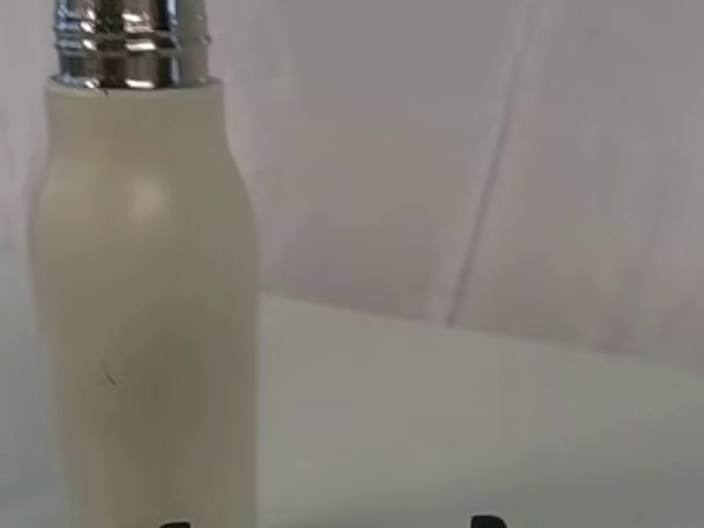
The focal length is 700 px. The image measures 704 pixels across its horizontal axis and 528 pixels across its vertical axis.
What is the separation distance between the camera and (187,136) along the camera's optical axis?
169 mm

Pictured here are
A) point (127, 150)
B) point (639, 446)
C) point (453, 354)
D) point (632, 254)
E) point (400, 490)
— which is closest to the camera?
point (127, 150)

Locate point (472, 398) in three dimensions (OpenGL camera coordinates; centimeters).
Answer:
(7.4, -8.4, -43.1)

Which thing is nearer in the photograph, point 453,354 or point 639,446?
point 639,446

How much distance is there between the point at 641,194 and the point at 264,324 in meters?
0.286

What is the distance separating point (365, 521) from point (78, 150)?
226 millimetres

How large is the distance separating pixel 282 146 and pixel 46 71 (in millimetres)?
231

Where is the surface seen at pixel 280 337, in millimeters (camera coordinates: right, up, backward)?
(-51, -53, -493)

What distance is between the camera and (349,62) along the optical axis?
0.537 m

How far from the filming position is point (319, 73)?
54.6 cm

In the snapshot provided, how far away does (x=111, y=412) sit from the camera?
0.589 ft

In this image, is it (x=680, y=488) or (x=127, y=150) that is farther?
(x=680, y=488)

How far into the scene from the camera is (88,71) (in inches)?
6.36

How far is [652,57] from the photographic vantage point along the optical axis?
1.583 ft

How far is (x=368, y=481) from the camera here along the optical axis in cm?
34.7

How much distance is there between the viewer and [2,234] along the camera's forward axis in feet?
2.257

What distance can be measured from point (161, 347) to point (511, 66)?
401 mm

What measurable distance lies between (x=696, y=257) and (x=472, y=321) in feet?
0.549

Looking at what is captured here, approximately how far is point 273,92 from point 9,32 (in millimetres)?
255

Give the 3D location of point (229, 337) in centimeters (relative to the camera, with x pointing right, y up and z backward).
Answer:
(-3.3, -2.0, -18.6)

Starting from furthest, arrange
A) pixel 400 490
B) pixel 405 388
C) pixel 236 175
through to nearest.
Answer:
pixel 405 388 → pixel 400 490 → pixel 236 175

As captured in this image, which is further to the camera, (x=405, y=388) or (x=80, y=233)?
(x=405, y=388)

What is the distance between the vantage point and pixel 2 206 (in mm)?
676
